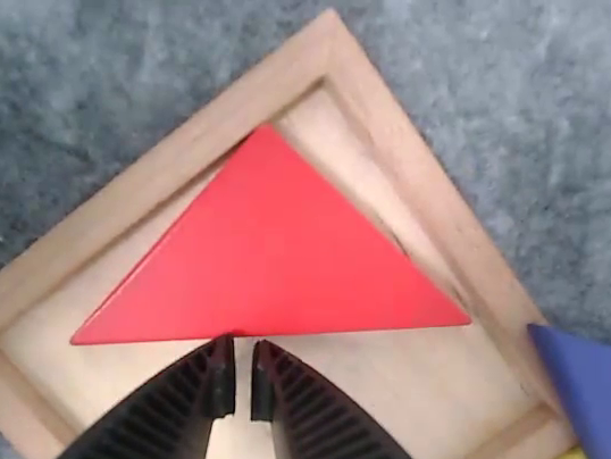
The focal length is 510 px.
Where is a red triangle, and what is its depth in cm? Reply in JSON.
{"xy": [266, 256], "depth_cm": 12.4}
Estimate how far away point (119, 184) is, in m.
0.120
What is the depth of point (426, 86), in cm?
12.4
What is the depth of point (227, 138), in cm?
11.9
